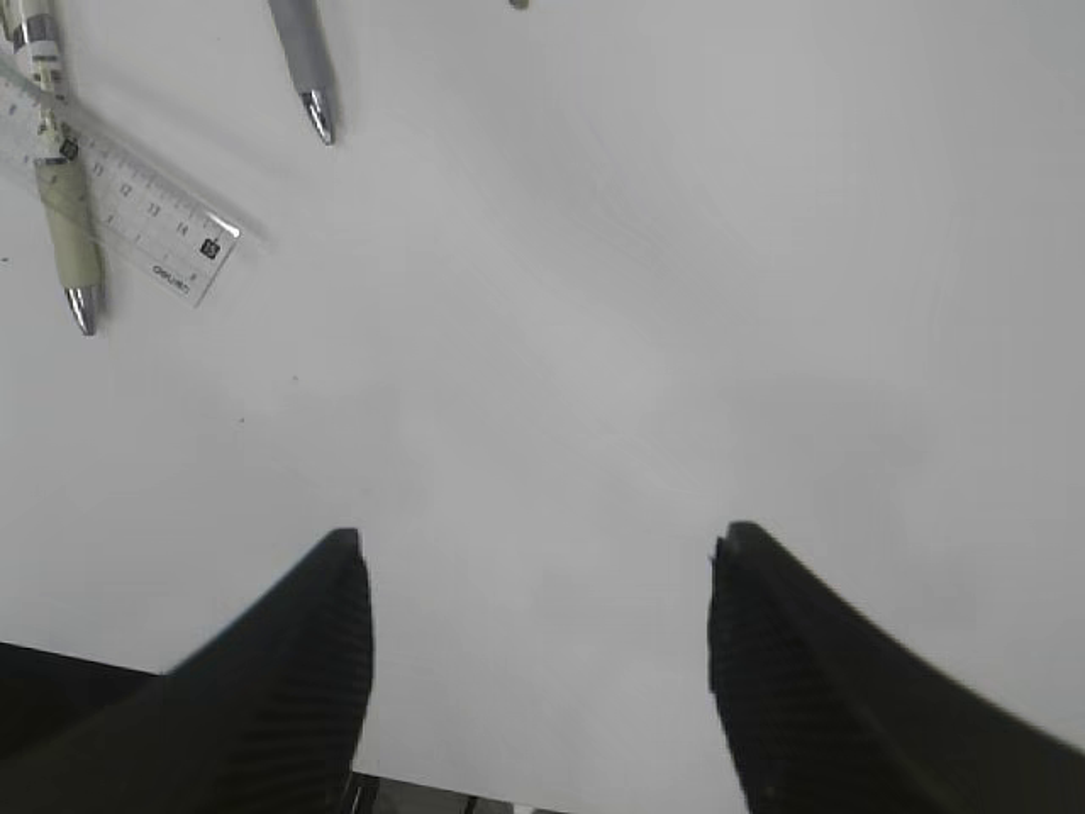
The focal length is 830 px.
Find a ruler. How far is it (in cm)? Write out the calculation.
Position in the image: (148, 221)
Edge pixels: (74, 221), (123, 145)
Size in pixels = √((123 − 74)² + (221 − 145)²) = 90 px
True size ≈ 2.8 cm
Depth = focal length × true size / size in pixels = 830 × 2.8 / 90 = 25.8 cm
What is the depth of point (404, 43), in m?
0.26
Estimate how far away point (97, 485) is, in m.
0.29
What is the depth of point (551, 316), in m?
0.28
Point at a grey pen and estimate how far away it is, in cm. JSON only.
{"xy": [311, 55], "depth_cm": 25.0}
